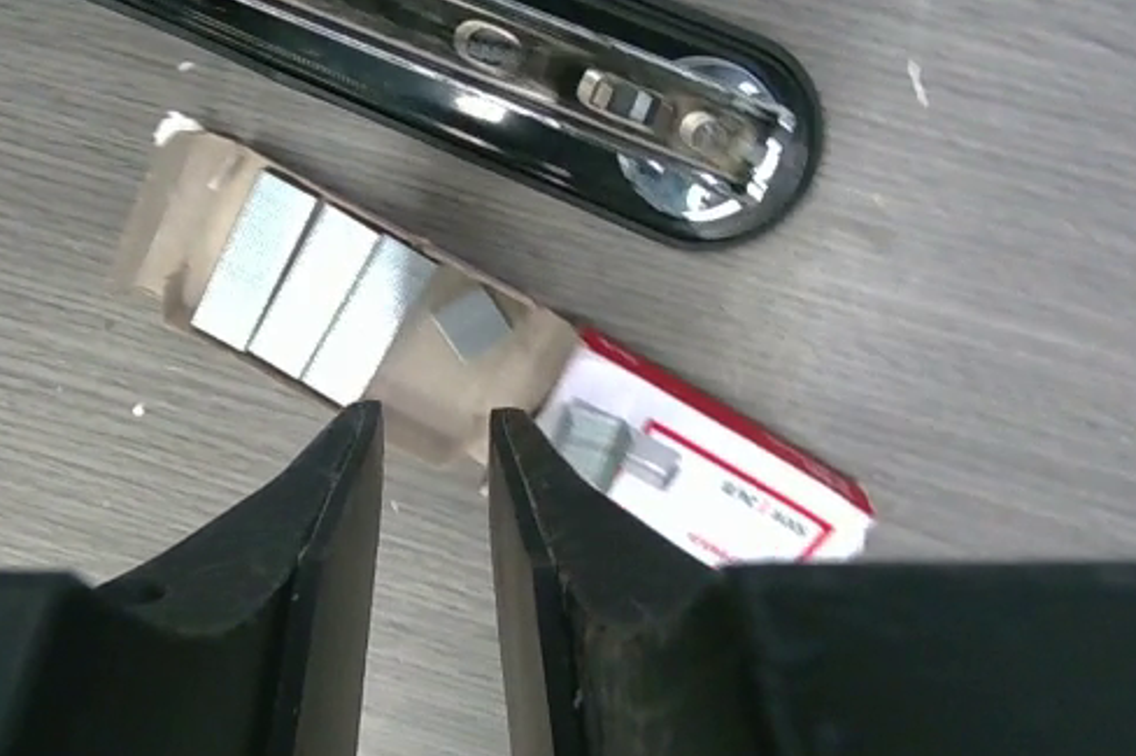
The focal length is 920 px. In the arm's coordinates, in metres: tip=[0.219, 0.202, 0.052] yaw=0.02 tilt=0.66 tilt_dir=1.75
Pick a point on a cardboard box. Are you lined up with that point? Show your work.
Cardboard box: at (471, 350)
Spot straight below the gripper: (458, 361)
Error right in the picture ≈ 0.003 m
Error up in the picture ≈ 0.002 m
Picture right, in the arm's axes = (cos(yaw), sin(yaw)) = (cos(0.02), sin(0.02)) = (1.000, 0.020)
Picture up, in the arm's axes = (-sin(yaw), cos(yaw)) = (-0.020, 1.000)
Move = error right · picture right + error up · picture up = 0.003 · (1.000, 0.020) + 0.002 · (-0.020, 1.000) = (0.003, 0.002) m
New position = tip + move = (0.219, 0.202) + (0.003, 0.002) = (0.222, 0.204) m
Length of the move = √(0.003² + 0.002²) = 0.004 m
Lined up (within 0.02 m)? 0.004 < 0.02, so yes
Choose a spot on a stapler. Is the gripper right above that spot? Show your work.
Stapler: at (590, 89)
Spot straight below the gripper: (458, 361)
Error right in the picture ≈ 0.024 m
Error up in the picture ≈ 0.054 m
Picture right, in the arm's axes = (cos(yaw), sin(yaw)) = (cos(0.02), sin(0.02)) = (1.000, 0.020)
Picture up, in the arm's axes = (-sin(yaw), cos(yaw)) = (-0.020, 1.000)
Move = error right · picture right + error up · picture up = 0.024 · (1.000, 0.020) + 0.054 · (-0.020, 1.000) = (0.023, 0.054) m
New position = tip + move = (0.219, 0.202) + (0.023, 0.054) = (0.242, 0.256) m
Length of the move = √(0.023² + 0.054²) = 0.059 m
Lined up (within 0.02 m)? 0.059 ≥ 0.02, so no
